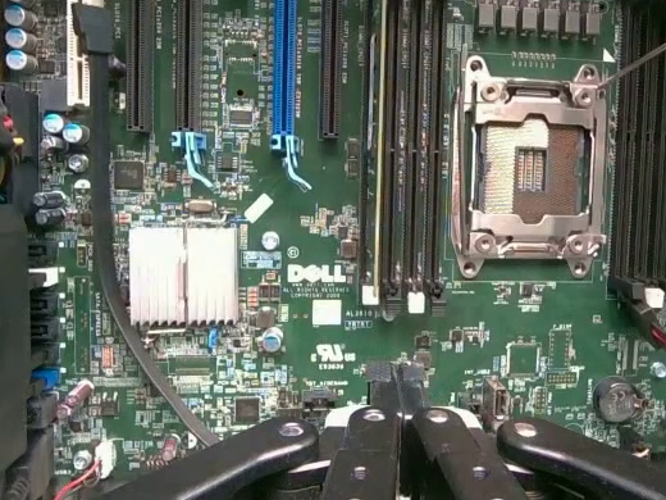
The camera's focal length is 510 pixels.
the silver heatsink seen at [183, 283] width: 4.4 centimeters.
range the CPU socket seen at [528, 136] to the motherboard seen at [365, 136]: 7.7 centimeters.
